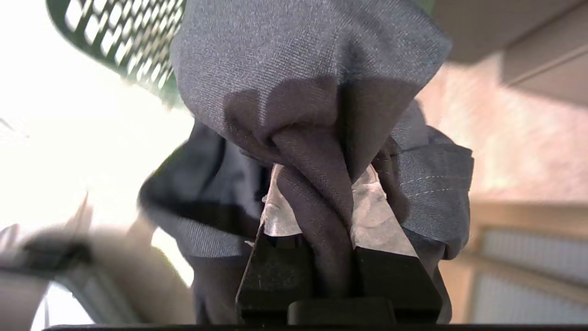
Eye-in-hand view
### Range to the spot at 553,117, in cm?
67.2 cm

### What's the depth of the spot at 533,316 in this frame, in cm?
41.1 cm

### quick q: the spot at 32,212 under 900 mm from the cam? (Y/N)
Y

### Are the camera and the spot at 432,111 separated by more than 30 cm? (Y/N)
Y

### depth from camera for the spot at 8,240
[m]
0.515 m

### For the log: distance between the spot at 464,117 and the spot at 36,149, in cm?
85.5 cm

